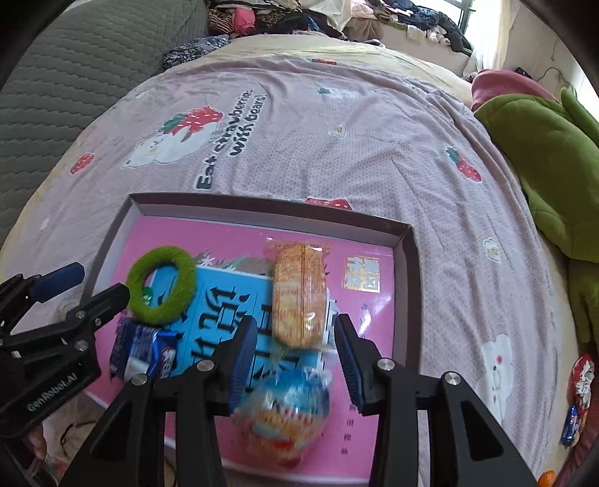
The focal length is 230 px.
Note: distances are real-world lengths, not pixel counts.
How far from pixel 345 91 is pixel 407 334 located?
16.82 inches

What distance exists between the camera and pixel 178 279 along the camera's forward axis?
172 millimetres

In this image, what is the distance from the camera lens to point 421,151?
0.27 m

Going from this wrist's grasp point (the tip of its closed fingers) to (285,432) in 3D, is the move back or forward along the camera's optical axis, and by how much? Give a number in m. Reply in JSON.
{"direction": "back", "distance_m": 0.026}

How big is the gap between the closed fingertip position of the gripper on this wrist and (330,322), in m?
0.06

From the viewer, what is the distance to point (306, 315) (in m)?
0.15

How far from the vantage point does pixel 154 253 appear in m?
0.18

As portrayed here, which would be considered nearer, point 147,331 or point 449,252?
point 147,331

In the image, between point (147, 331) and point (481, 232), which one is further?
point (481, 232)

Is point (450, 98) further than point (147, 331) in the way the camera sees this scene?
Yes

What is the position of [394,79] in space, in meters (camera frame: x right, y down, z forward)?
(0.246, -0.463, 0.406)

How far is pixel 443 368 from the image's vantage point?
0.16m

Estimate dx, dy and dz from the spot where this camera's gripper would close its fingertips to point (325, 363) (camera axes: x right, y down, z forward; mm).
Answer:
(21, 41, 34)

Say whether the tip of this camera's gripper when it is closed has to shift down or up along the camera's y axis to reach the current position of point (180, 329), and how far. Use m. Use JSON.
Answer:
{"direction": "down", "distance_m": 0.020}

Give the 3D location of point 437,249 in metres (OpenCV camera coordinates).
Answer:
(0.147, -0.013, 0.209)

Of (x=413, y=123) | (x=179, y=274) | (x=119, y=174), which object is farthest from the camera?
(x=413, y=123)

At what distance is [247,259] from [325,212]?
0.08m

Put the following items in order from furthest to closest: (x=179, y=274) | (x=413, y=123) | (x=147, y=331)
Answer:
1. (x=413, y=123)
2. (x=179, y=274)
3. (x=147, y=331)

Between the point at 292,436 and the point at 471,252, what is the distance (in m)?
0.25

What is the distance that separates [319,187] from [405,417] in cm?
23.1

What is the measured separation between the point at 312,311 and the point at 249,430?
9.1cm

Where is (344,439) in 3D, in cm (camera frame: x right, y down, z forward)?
(3.7, 13.5, 13.5)

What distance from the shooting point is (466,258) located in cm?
20.3

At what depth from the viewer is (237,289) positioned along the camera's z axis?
189 mm

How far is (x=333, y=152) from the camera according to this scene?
265 mm

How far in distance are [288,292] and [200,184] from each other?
0.575ft

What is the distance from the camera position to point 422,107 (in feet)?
1.10
